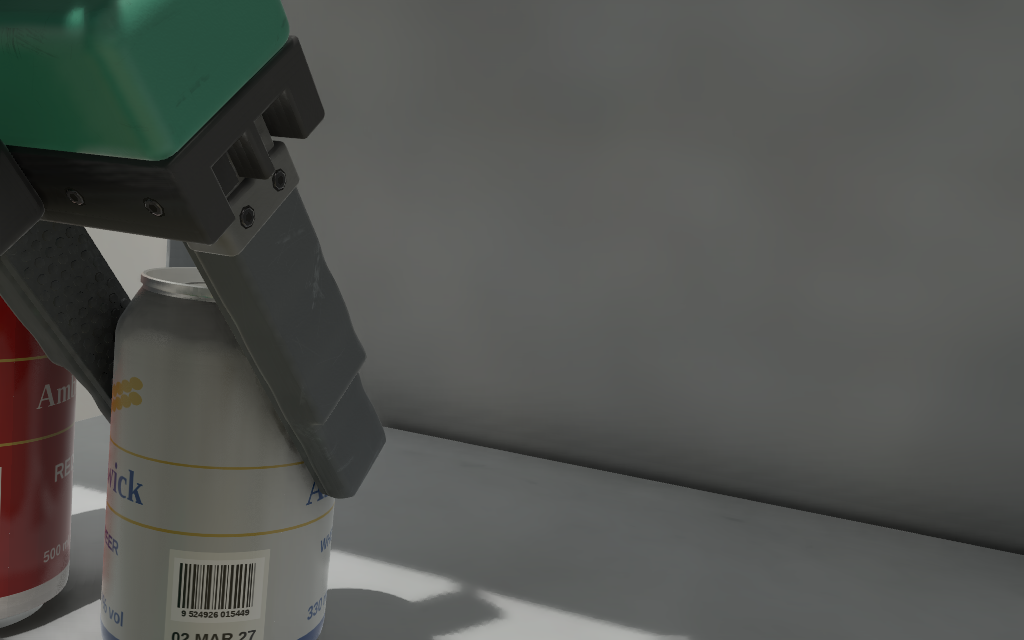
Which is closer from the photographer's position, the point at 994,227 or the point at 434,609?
the point at 434,609

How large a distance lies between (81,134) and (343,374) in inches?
3.77

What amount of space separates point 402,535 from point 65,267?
0.23m

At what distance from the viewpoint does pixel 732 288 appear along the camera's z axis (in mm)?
567

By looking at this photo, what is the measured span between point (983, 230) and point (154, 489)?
1.488ft

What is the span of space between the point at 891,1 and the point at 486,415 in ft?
1.14

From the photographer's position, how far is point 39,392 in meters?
0.32

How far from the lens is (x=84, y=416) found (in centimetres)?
74.4

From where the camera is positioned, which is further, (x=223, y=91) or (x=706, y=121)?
(x=706, y=121)

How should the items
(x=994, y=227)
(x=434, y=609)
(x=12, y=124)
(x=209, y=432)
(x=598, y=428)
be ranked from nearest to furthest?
(x=12, y=124) → (x=209, y=432) → (x=434, y=609) → (x=994, y=227) → (x=598, y=428)

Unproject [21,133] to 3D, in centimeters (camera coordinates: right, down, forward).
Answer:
(-9.3, -3.6, 18.0)

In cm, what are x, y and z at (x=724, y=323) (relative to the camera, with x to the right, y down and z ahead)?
(12.9, 0.2, 57.1)

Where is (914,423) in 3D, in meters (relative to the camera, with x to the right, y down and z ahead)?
(0.231, 0.059, 0.541)

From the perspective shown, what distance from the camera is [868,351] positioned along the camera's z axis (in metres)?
0.55

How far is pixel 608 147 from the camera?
584 mm

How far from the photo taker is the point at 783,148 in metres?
0.55

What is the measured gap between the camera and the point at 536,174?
1.971 feet

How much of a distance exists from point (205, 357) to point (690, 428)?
39.1 cm

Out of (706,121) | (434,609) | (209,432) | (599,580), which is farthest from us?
(706,121)

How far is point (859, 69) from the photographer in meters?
0.53

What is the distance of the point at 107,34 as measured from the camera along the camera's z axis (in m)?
0.15

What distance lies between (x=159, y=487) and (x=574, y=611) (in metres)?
0.20

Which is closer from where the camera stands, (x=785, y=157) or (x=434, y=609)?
(x=434, y=609)
